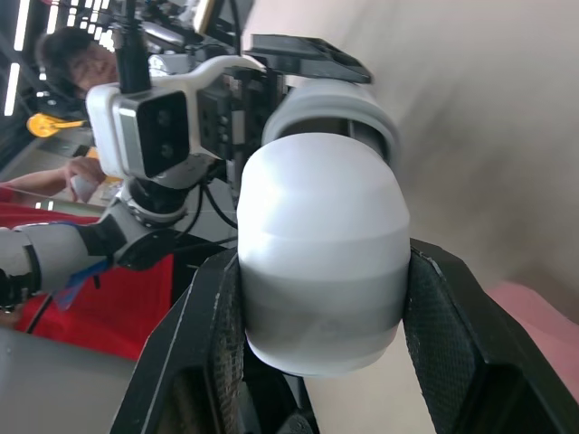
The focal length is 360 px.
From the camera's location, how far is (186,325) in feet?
0.209

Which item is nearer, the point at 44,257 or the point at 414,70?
the point at 414,70

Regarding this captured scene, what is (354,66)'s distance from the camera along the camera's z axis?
0.163 m

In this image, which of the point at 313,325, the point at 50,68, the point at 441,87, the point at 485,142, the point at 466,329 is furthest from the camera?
the point at 50,68

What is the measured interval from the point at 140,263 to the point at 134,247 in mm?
21

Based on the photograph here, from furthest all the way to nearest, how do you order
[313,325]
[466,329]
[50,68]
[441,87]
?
1. [50,68]
2. [441,87]
3. [313,325]
4. [466,329]

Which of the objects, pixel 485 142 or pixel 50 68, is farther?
pixel 50 68

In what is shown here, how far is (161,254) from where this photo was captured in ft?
1.209

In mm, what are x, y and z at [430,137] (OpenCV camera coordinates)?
(78, -46, 197)

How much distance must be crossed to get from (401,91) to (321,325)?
193 mm

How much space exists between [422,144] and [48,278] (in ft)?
1.005

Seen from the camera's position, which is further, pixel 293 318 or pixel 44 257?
pixel 44 257

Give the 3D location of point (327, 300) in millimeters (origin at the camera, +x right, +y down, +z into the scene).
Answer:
(8, 18, 79)

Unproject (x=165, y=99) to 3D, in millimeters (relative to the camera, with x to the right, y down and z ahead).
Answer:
(-64, -61, 180)

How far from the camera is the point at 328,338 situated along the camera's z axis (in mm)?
82

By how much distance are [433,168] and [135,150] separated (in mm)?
155

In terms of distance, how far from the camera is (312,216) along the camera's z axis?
0.077 m

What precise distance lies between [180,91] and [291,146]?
0.415 ft

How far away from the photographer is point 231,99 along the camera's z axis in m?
0.194

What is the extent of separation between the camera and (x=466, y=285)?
0.069m

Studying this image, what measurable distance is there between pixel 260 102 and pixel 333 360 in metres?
0.160

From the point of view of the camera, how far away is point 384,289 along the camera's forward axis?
80 mm

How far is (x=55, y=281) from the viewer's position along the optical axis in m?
0.300
